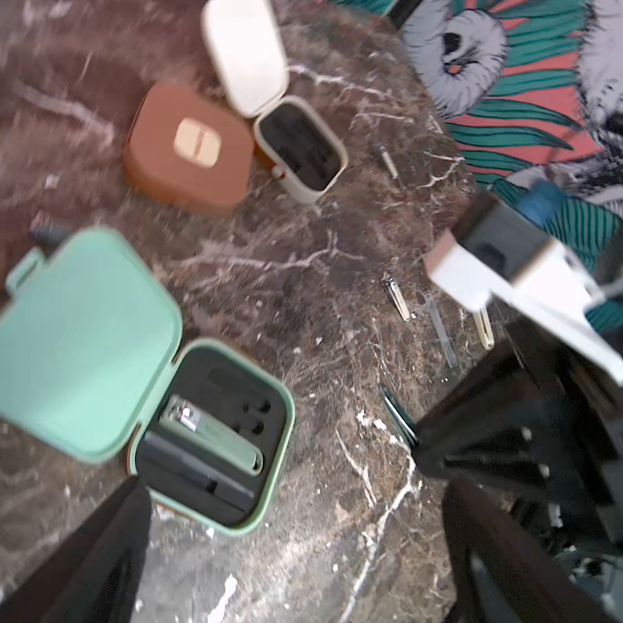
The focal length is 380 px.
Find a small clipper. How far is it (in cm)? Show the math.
Location: (184, 420)
Endpoints: (165, 407), (262, 466)
Span in the image = √((262 - 165)² + (466 - 407)²) = 114 px
Physical span ≈ 8.8 cm
Depth = focal length · physical span / span in the image = 380 · 8.8 / 114 = 29.3 cm
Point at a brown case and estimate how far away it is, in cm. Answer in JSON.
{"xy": [188, 140], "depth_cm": 34.8}
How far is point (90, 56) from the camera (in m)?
0.357
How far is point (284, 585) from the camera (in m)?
0.285
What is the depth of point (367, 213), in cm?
49.1
